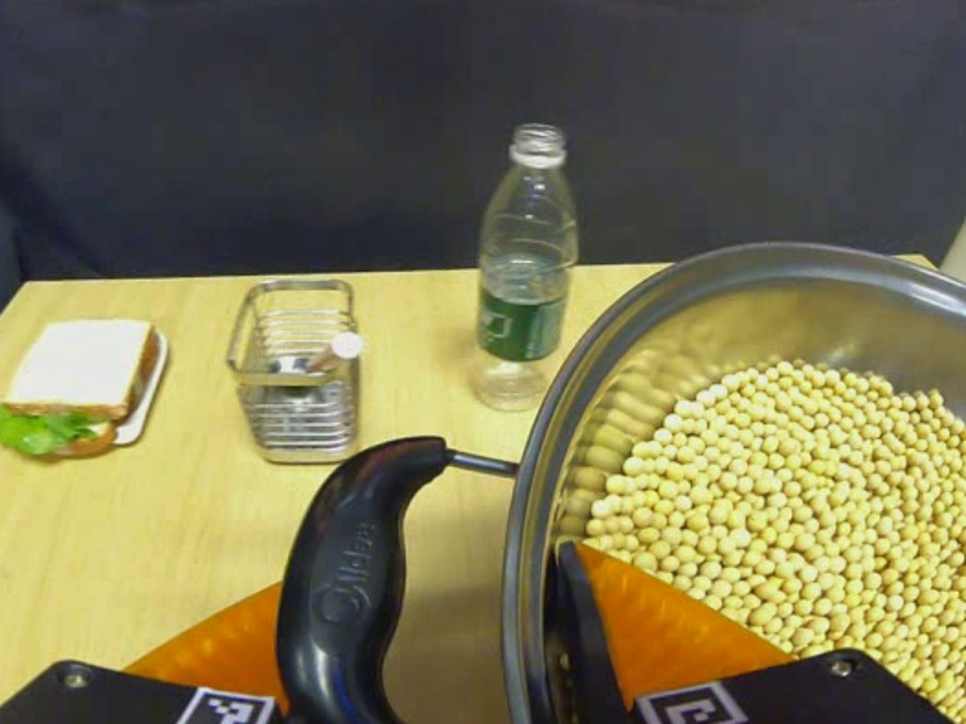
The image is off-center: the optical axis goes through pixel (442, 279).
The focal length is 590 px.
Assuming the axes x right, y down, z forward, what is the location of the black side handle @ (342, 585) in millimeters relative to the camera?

-19, 64, 94

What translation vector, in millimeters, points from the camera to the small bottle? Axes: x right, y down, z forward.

49, -40, 325

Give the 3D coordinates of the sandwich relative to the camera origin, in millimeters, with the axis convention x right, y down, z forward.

-265, 81, 368

